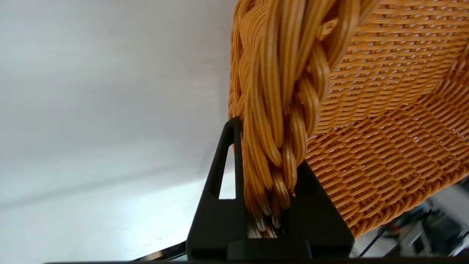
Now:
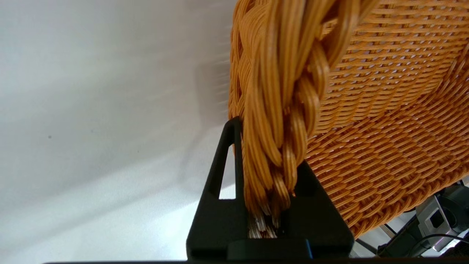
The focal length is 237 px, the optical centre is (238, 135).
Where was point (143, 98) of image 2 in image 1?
[195, 67]
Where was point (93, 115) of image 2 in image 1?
[155, 72]
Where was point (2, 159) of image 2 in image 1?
[80, 93]
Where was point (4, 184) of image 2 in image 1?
[73, 116]
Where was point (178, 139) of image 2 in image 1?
[211, 111]
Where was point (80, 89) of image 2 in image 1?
[153, 47]
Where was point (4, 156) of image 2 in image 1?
[82, 91]
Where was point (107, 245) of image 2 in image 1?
[127, 202]
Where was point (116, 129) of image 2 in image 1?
[168, 89]
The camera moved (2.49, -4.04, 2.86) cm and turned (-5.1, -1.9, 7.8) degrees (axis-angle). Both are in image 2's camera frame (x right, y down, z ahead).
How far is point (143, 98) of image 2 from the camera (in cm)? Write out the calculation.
Match in image 1: (195, 67)
Lens distortion: small
With the camera's turn undone = (195, 67) rotated by (5.1, 1.9, -7.8) degrees = (191, 50)
Parallax in x = 191 − 143 = 48 px
Pixels from centre = 191 − 238 = -47 px
Depth = (focal length × move right − pixels from centre × move ahead) ÷ parallax = (237 × 2.49 − (-47) × 2.86) ÷ 48 = (590.13 − (-134.42)) ÷ 48 = 724.55 ÷ 48 = 15.1 cm
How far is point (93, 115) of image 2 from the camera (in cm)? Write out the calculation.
Match in image 1: (155, 72)
Lens distortion: small
With the camera's turn undone = (155, 72) rotated by (5.1, 1.9, -7.8) degrees = (152, 61)
Parallax in x = 152 − 93 = 59 px
Pixels from centre = 152 − 238 = -86 px
Depth = (focal length × move right − pixels from centre × move ahead) ÷ parallax = (237 × 2.49 − (-86) × 2.86) ÷ 59 = (590.13 − (-245.96)) ÷ 59 = 836.09 ÷ 59 = 14.2 cm
